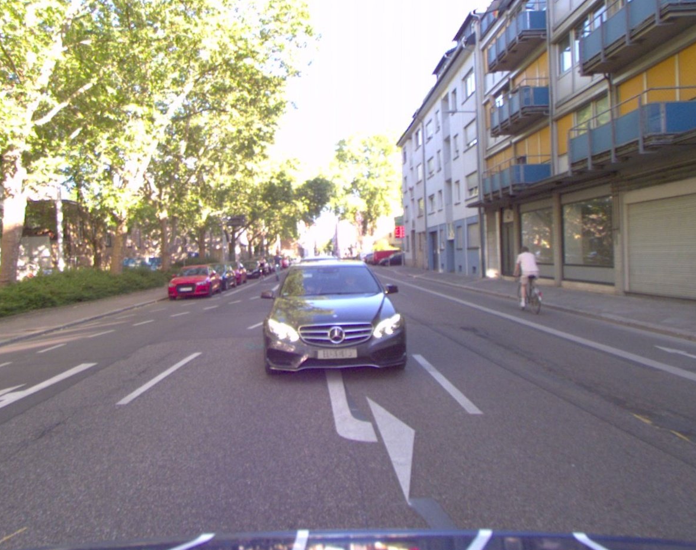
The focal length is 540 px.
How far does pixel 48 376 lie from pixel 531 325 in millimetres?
9911

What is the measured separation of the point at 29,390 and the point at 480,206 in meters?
22.8

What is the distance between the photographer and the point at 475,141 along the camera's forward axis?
30.1 meters

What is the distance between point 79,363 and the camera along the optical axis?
358 inches

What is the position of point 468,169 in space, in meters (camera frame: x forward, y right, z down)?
(31.07, 6.67, -6.01)

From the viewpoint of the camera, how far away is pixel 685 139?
38.3 feet

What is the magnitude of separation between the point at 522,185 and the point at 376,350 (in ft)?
49.7

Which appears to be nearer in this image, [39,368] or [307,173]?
[39,368]

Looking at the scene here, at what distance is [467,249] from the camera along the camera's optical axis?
105ft

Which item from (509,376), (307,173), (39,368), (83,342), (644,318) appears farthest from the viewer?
(307,173)

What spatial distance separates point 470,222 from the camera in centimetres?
3135

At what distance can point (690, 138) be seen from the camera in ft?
38.0

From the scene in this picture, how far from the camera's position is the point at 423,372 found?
7.58 metres

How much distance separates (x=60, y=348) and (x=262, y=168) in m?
32.6

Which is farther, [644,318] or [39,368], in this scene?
[644,318]

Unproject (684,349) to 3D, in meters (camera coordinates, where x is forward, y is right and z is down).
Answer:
(9.47, 5.52, 1.22)

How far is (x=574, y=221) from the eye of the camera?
1989cm

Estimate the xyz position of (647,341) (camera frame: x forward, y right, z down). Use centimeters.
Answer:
(1034, 538, 119)

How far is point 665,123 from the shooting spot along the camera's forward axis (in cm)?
1198

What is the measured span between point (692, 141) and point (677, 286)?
12.7ft

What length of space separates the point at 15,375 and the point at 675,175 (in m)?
14.7

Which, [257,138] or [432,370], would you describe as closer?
[432,370]

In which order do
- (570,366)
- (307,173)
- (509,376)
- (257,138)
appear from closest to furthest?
(509,376), (570,366), (257,138), (307,173)
